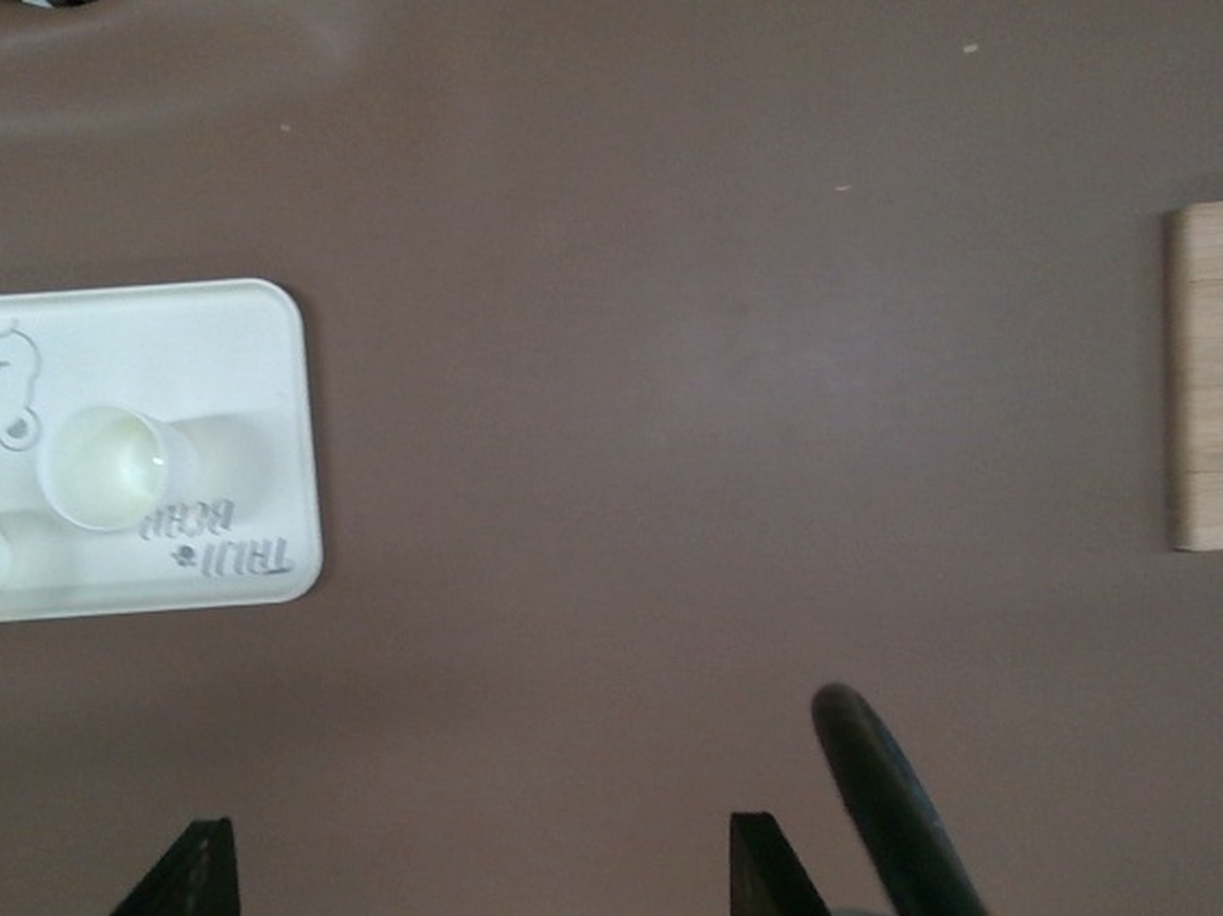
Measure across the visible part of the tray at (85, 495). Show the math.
Real size ≈ 22.1 cm
Edge pixels: (71, 292), (93, 611)
Size in pixels = √((93 − 71)² + (611 − 292)²) = 320 px
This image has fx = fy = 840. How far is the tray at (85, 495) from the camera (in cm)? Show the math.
Depth = focal length × real size / size in pixels = 840 × 22.1 / 320 = 58.0 cm
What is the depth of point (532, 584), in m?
0.588
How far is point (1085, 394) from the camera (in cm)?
58.0
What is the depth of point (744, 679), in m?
0.594
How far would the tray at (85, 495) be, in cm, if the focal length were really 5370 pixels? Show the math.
Depth = focal length × real size / size in pixels = 5370 × 22.1 / 320 = 370.9 cm
